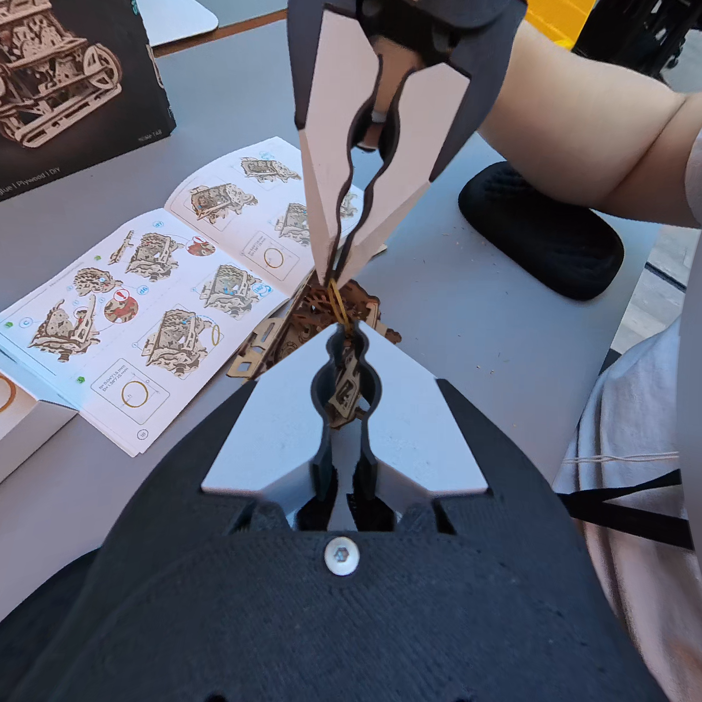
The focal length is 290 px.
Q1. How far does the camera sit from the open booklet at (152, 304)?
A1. Somewhere near 21.9 cm.

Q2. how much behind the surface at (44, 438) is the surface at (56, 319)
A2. Roughly 2.8 cm.

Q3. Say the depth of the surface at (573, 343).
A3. Approximately 28.2 cm.

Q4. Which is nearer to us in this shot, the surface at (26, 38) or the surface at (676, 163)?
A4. Pretty sure it's the surface at (26, 38).

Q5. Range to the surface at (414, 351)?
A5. The depth is 25.0 cm.

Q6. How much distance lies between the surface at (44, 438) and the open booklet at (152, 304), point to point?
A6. About 10.4 cm, straight-line.

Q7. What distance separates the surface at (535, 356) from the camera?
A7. That's 26.9 cm.

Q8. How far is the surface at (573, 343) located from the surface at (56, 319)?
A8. Close to 42.7 cm.

